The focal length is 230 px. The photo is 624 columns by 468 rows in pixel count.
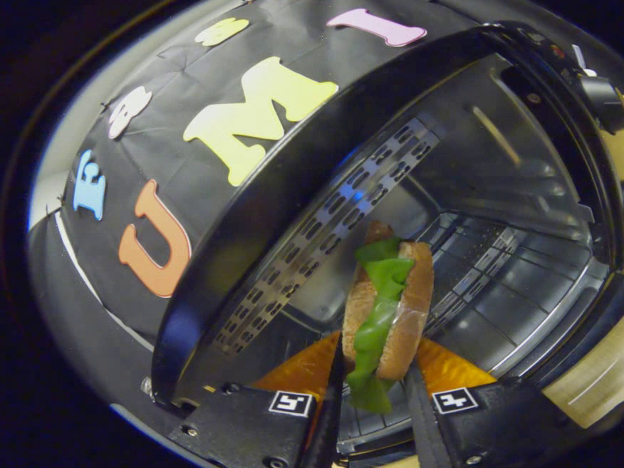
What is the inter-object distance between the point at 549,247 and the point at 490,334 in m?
0.090

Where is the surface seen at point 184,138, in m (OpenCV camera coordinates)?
(-0.371, -0.294, 0.511)

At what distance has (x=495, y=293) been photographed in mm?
133

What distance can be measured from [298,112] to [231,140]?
0.579 ft

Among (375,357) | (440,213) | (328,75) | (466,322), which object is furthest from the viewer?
(328,75)

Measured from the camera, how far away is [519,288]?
113mm

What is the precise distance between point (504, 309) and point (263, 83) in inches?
25.74

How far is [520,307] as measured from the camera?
101 millimetres

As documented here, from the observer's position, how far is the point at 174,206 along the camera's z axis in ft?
1.698

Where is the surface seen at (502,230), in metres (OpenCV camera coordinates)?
(0.161, -0.006, 0.147)

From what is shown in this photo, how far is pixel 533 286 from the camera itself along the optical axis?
10.0 cm

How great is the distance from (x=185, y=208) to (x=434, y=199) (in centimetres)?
54.7

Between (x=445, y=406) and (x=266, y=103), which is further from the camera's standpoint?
(x=266, y=103)

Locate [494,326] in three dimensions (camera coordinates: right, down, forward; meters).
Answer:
(0.127, 0.077, 0.113)

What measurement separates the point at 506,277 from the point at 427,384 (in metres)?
0.134

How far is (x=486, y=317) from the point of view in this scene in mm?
126

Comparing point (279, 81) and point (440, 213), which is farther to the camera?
point (279, 81)

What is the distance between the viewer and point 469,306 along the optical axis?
0.150 meters

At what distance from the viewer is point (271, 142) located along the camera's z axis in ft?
1.631

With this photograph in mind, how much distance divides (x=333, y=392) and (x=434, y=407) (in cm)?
4.2

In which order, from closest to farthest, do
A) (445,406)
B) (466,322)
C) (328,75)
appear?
(445,406)
(466,322)
(328,75)

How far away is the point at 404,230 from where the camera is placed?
0.301 metres
